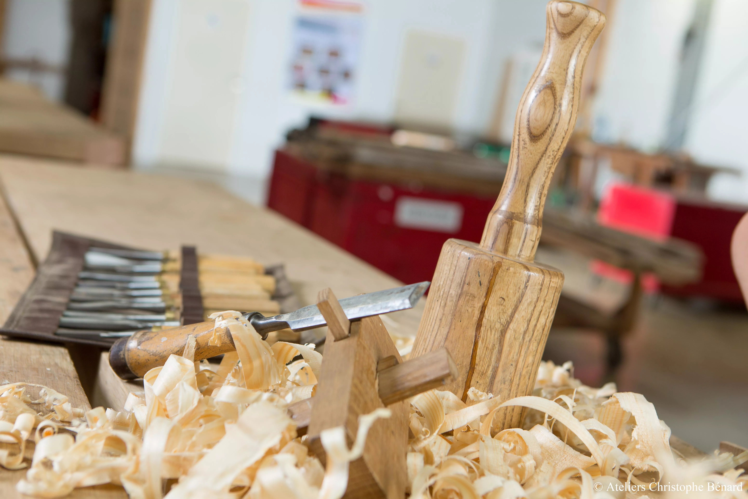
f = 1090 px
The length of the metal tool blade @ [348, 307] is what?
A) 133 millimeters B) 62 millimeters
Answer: A
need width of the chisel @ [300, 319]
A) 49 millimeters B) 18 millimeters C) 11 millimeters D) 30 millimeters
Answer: D
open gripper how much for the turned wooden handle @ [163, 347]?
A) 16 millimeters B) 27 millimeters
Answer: B
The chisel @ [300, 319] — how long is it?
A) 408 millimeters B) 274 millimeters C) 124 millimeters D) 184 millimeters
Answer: B
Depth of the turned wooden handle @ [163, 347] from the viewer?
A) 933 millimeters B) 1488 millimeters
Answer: A
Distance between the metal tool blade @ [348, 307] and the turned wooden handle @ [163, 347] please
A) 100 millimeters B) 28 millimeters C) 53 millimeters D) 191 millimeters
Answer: D
